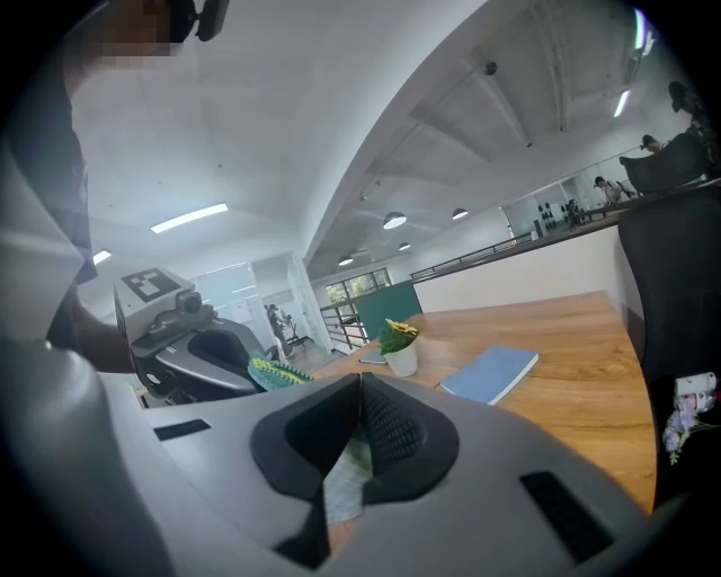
* **closer: point column 254, row 202 or point column 414, row 312:** Point column 414, row 312.
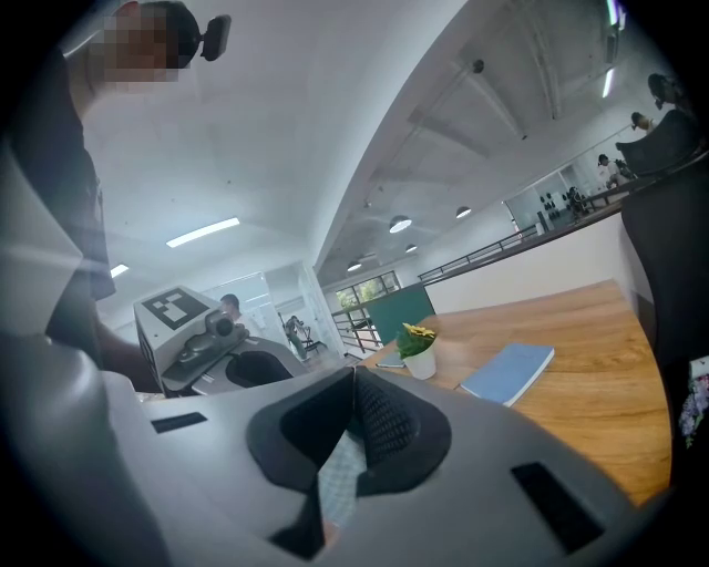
* **closer: point column 294, row 255 or point column 311, row 183:** Point column 311, row 183.
